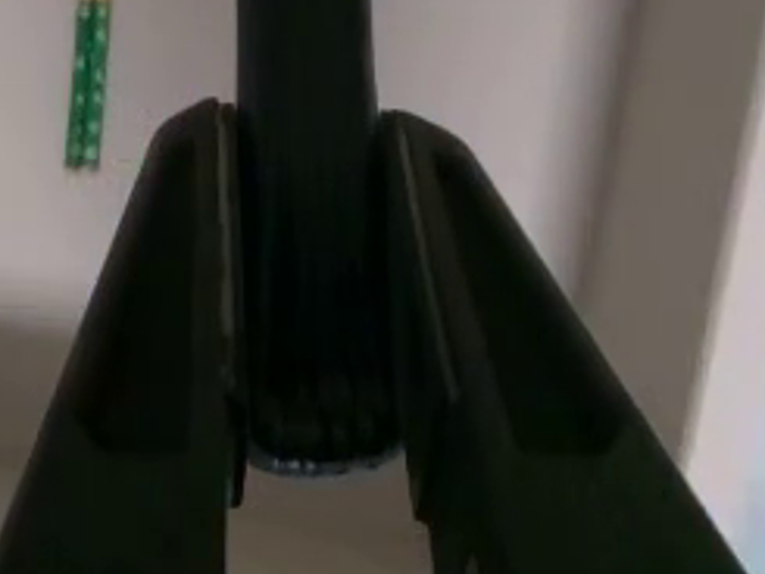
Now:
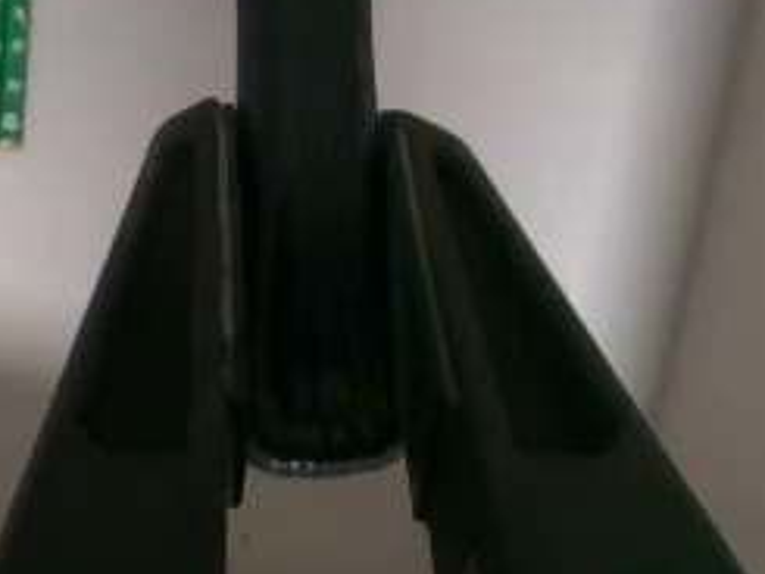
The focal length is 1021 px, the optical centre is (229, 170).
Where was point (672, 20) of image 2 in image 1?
[583, 76]
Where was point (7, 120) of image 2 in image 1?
[88, 151]
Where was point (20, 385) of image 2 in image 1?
hidden
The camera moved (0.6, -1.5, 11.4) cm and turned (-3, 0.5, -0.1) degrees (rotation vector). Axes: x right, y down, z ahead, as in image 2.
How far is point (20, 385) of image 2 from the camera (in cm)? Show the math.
In image 1: hidden, so can't triangulate
Depth ≈ 34.7 cm
